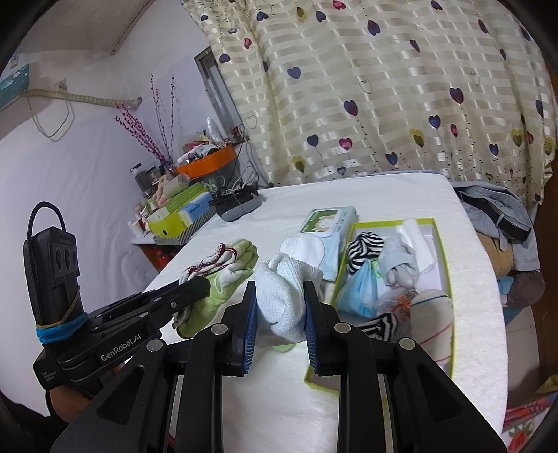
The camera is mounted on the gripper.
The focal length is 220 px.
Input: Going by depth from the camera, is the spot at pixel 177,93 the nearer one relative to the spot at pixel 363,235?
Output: no
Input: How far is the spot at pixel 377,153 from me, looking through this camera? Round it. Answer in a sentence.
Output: The spot at pixel 377,153 appears at a camera distance of 0.70 meters.
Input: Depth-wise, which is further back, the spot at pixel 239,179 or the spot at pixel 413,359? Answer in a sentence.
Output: Between the spot at pixel 239,179 and the spot at pixel 413,359, the object deeper in the scene is the spot at pixel 239,179.
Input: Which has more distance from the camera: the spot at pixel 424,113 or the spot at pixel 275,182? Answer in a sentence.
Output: When the spot at pixel 275,182 and the spot at pixel 424,113 are compared by camera distance, the farther is the spot at pixel 275,182.
